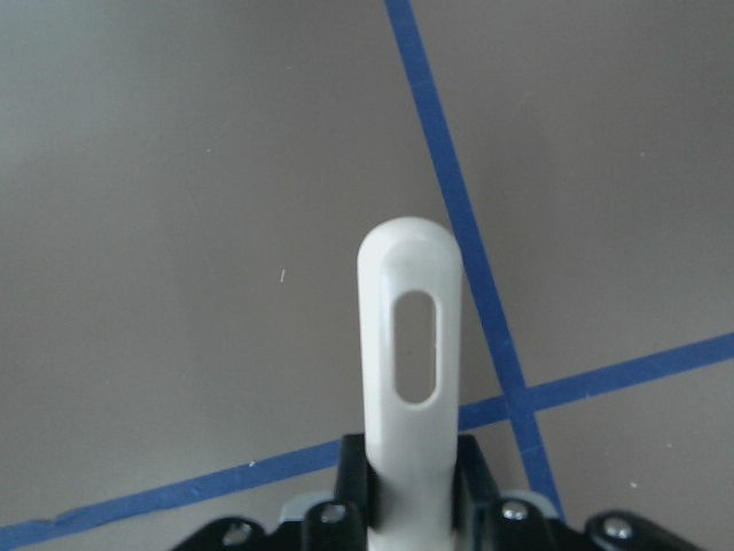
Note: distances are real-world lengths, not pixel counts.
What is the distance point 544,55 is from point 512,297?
9.8cm

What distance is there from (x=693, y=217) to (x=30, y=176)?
0.27 meters

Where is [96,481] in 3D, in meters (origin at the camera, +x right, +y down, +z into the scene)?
(-0.111, 0.084, 0.218)

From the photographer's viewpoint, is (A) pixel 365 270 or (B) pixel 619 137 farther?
(B) pixel 619 137

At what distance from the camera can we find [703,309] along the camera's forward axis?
0.684ft

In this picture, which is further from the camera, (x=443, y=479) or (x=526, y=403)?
(x=526, y=403)

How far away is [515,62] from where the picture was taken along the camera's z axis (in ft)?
0.70

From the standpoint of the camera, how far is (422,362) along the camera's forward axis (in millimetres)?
209

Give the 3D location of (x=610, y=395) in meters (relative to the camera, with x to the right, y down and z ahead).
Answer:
(0.095, 0.046, 0.209)

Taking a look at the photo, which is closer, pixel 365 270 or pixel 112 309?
pixel 365 270

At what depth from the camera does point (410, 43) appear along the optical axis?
0.22 m

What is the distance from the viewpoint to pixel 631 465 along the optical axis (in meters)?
0.21

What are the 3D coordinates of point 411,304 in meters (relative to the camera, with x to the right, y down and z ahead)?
(0.017, 0.011, 0.209)

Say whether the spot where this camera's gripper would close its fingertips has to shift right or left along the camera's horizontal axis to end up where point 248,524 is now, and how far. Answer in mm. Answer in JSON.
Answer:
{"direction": "left", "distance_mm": 37}

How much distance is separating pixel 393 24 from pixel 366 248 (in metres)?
0.12

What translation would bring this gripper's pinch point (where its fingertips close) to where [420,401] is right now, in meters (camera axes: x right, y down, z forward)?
(0.008, -0.009, 0.048)

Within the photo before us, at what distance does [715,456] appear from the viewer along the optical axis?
207 millimetres

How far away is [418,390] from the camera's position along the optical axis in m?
0.21

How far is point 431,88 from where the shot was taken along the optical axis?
0.705ft

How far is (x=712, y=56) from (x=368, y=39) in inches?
5.41

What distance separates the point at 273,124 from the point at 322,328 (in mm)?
86

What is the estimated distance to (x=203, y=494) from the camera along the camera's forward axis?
0.22 meters

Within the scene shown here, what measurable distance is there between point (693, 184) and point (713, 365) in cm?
7.2

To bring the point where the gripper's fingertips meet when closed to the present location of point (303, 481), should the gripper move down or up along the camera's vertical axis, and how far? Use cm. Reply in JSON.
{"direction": "down", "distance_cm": 2.4}

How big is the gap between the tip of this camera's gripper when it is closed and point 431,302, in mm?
69
